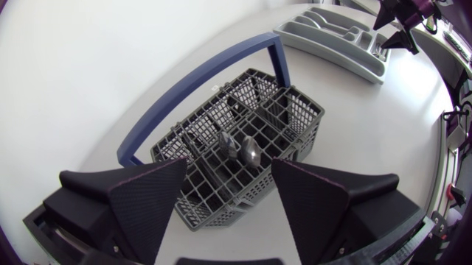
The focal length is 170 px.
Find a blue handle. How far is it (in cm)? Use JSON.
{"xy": [264, 40], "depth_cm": 15.9}
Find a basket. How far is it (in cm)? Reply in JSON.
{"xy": [259, 109], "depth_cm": 22.0}
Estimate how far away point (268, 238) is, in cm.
21.7
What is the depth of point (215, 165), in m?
0.200
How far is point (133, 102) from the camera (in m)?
0.577
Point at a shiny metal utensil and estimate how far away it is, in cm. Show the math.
Position in the image: (226, 142)
Opposite edges: (219, 135), (237, 155)
Size in the image = √((237 − 219)² + (155 − 135)²) = 27 px
Physical size ≈ 3.1 cm
Depth = focal length × physical size ÷ size in the image = 170 × 3.1 ÷ 27 = 19.5 cm
